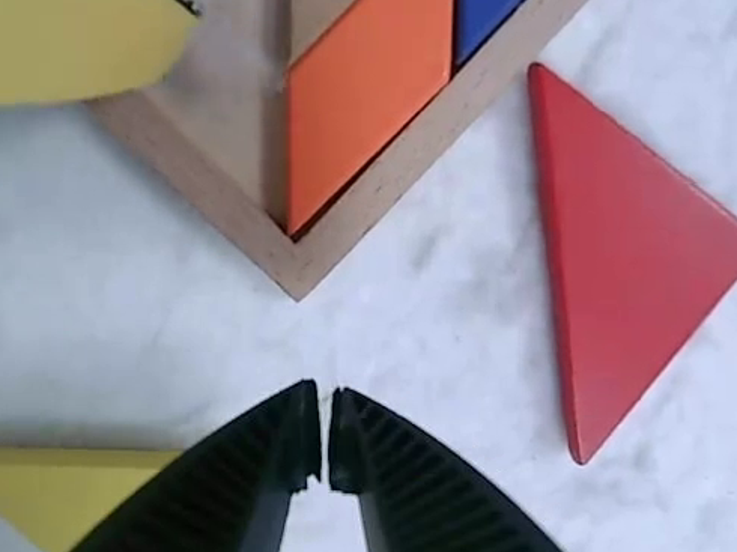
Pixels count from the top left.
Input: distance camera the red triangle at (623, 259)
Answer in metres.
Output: About 0.16m.
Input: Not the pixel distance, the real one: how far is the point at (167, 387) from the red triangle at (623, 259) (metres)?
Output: About 0.11m.
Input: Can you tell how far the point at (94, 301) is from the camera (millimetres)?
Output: About 163mm.
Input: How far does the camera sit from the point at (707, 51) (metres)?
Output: About 0.16m.
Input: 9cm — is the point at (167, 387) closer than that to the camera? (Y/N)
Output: N.
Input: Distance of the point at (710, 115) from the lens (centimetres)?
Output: About 16cm.
